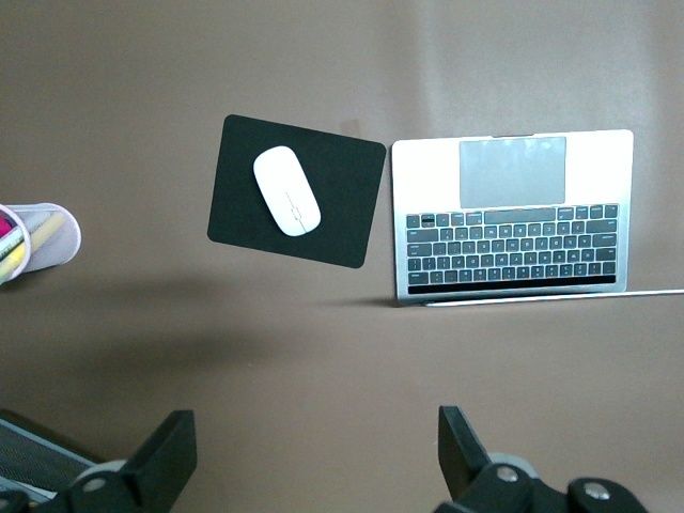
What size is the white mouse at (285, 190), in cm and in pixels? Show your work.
True size ≈ 10.9 cm
Edges: (269, 150), (304, 233)
Apparent size = √((304 - 269)² + (233 - 150)²) = 90 px
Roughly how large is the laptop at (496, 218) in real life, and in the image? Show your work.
True size ≈ 29.9 cm
Edges: (395, 223), (629, 212)
Apparent size = √((629 - 395)² + (223 - 212)²) = 234 px
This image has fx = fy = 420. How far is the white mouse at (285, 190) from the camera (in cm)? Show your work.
Distance from the camera = focal length · true size / apparent size = 420 · 10.9 / 90 = 50.9 cm
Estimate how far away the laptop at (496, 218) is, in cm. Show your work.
Distance from the camera = focal length · true size / apparent size = 420 · 29.9 / 234 = 53.7 cm
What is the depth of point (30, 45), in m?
0.501
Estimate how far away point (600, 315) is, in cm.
54.7
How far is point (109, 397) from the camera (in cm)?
56.5
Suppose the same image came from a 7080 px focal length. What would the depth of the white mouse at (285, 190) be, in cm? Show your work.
Distance from the camera = focal length · true size / apparent size = 7080 · 10.9 / 90 = 857.5 cm
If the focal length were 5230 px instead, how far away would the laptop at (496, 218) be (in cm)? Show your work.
Distance from the camera = focal length · true size / apparent size = 5230 · 29.9 / 234 = 668.3 cm
